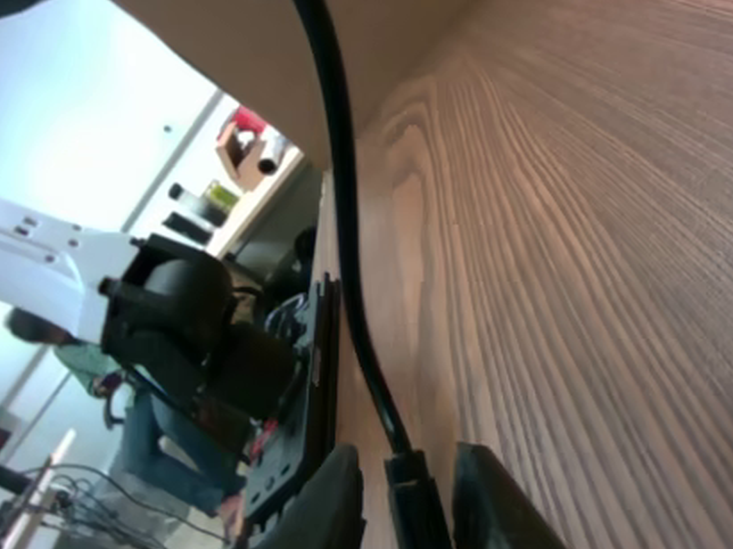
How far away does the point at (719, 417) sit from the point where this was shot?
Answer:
Close to 7.3 inches.
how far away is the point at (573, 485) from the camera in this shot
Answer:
The camera is 8.7 inches from the point at (573, 485).
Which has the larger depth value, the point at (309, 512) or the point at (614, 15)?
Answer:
It would be the point at (614, 15).
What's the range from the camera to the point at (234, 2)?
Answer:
The camera is 30.7 inches from the point at (234, 2).
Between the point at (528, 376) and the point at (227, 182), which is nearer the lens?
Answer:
Pretty sure it's the point at (528, 376).
